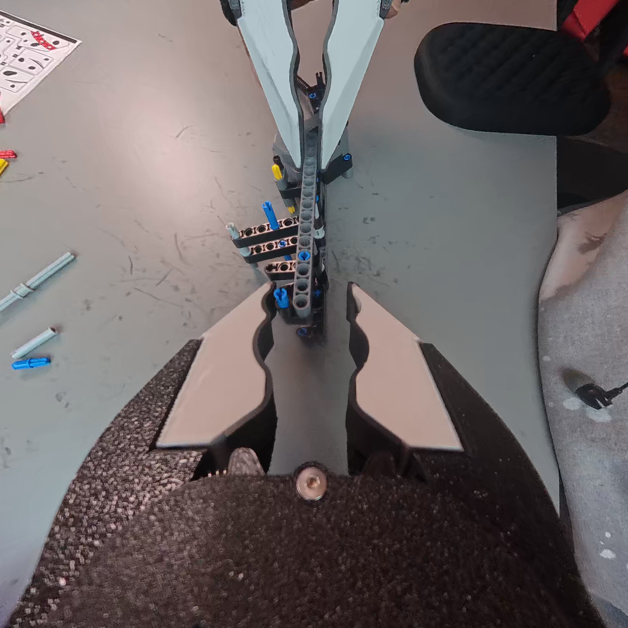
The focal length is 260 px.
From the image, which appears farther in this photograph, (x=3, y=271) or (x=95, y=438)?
(x=3, y=271)

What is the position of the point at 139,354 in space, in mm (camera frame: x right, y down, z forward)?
(-108, 25, 164)

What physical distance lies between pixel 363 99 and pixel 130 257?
0.807ft

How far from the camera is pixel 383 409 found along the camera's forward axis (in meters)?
0.071

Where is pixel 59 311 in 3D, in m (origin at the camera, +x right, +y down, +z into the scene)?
(-0.162, -0.001, 0.167)

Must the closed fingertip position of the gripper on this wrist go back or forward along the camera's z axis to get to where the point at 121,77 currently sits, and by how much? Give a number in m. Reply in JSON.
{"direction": "forward", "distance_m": 0.078}

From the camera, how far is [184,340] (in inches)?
6.65

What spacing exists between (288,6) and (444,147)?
6.92 inches

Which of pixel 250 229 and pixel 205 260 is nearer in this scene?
pixel 250 229

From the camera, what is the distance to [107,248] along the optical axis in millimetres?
183

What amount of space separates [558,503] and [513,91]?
0.326 metres

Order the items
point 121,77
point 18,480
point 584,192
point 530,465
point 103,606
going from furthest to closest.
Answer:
point 584,192 > point 121,77 > point 18,480 > point 530,465 > point 103,606

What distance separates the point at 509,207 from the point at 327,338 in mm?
195

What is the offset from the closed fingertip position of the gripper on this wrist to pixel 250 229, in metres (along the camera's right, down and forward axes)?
(-0.039, -0.037, 0.006)

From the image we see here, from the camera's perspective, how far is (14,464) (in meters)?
0.141

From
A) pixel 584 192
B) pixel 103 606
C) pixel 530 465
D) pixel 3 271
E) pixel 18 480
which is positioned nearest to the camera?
pixel 103 606

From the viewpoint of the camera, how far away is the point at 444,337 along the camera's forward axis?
0.184 meters

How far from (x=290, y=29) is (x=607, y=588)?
0.331 m

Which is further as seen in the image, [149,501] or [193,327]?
[193,327]

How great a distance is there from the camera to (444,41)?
0.837 ft

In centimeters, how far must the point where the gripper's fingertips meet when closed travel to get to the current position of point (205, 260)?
8.7

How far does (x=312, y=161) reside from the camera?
15.0 cm

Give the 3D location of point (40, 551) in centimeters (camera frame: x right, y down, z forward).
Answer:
(-13.7, 11.9, 13.1)

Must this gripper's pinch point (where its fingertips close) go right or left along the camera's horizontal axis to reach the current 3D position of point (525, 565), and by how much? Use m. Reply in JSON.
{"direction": "right", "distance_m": 0.036}

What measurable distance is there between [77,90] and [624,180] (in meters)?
0.607

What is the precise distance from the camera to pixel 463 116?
9.42 inches

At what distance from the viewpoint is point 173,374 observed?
8.0cm
